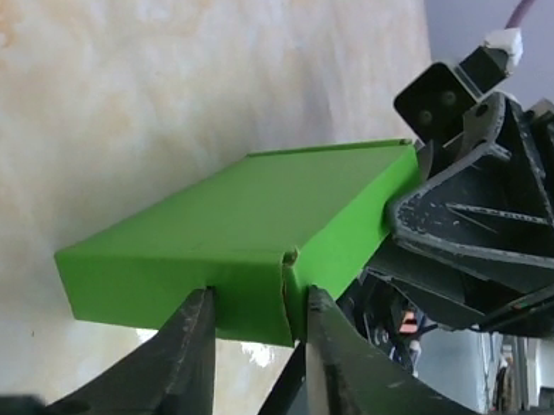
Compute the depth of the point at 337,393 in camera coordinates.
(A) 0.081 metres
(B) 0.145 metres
A
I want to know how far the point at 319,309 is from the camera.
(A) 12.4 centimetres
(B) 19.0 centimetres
A
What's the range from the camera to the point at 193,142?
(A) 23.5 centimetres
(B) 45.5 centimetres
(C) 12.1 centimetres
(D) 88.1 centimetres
A
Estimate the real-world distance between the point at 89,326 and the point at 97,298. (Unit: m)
0.020 metres
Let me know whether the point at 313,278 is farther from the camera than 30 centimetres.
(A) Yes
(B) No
B
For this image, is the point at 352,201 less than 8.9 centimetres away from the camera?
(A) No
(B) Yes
A
